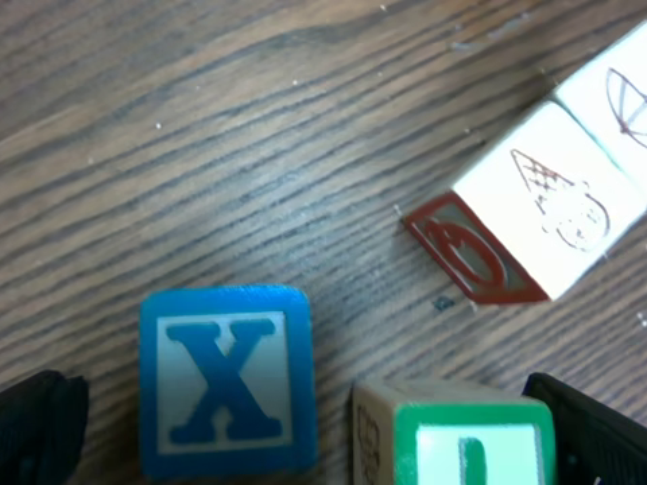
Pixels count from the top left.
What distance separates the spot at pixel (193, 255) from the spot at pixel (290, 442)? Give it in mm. roughly 51 mm
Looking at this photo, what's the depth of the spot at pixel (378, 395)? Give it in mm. Maybe 87 mm.
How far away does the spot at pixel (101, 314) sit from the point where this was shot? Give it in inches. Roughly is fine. 4 in from the camera.
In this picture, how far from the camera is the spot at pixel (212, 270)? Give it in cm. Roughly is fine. 10 cm.
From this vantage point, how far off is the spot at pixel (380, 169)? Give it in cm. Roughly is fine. 12 cm.
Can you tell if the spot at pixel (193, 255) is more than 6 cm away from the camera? yep
